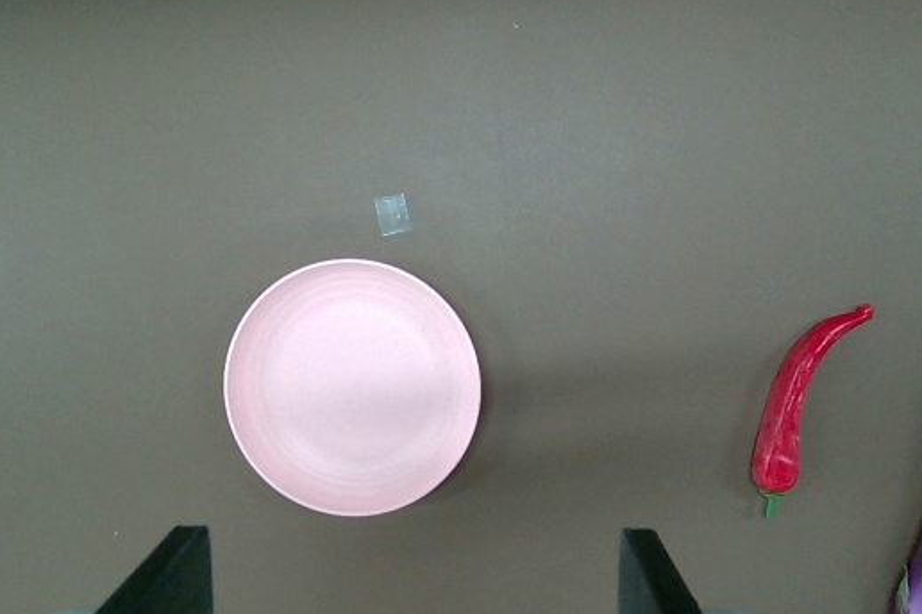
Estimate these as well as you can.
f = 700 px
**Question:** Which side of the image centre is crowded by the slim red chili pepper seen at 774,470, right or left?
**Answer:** right

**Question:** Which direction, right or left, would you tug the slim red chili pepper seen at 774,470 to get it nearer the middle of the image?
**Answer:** left

